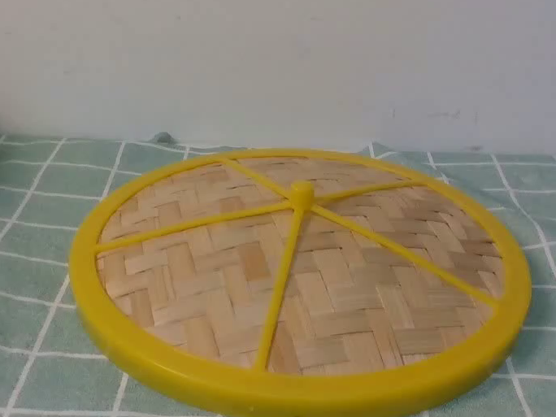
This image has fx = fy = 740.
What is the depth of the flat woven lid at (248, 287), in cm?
38.0
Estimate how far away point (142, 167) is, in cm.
53.0
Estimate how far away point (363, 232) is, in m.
0.398
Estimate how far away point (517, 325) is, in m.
0.358
